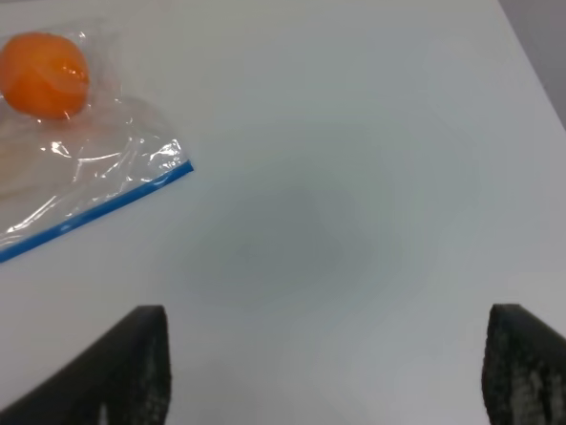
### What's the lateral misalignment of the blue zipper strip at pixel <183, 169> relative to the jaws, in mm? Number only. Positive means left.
96

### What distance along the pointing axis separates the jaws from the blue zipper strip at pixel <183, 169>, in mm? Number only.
368

